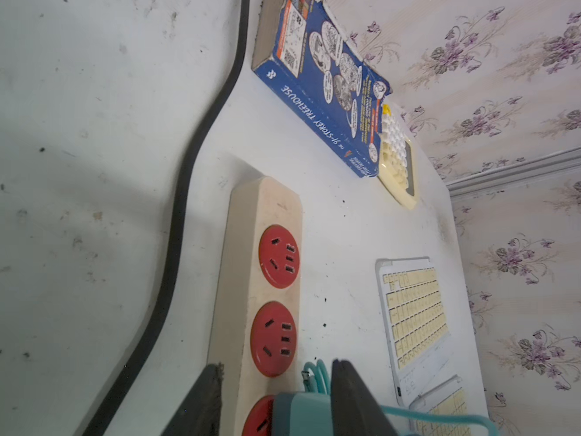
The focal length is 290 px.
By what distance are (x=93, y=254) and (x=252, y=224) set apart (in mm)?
80

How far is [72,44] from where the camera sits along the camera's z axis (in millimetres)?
140

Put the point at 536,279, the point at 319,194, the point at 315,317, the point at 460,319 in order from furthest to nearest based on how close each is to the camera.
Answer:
the point at 536,279 → the point at 460,319 → the point at 319,194 → the point at 315,317

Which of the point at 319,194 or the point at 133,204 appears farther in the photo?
the point at 319,194

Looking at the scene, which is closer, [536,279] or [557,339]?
[557,339]

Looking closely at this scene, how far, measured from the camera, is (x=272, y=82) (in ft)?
0.84

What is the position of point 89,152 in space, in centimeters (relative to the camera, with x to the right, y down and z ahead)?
(-9.6, -2.9, 13.7)

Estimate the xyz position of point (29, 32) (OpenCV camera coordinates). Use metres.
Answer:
(-0.118, -0.079, 0.127)

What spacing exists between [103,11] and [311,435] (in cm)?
23.1

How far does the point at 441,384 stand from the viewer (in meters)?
0.44

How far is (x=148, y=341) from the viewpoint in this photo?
139 millimetres

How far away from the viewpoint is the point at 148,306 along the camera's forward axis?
144 mm

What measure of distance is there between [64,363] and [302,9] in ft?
1.01

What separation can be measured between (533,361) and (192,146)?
0.86 m

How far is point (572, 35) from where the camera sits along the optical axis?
1.719 ft

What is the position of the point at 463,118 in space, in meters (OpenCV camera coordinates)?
(0.400, -0.216, 0.690)

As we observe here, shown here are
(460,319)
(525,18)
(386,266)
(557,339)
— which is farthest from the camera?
(557,339)

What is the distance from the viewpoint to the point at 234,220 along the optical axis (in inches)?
7.38

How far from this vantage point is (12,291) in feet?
0.35

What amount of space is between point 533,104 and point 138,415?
0.84 m

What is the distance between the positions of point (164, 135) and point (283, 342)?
0.434 ft

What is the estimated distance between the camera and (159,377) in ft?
0.47

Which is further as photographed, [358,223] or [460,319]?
[460,319]
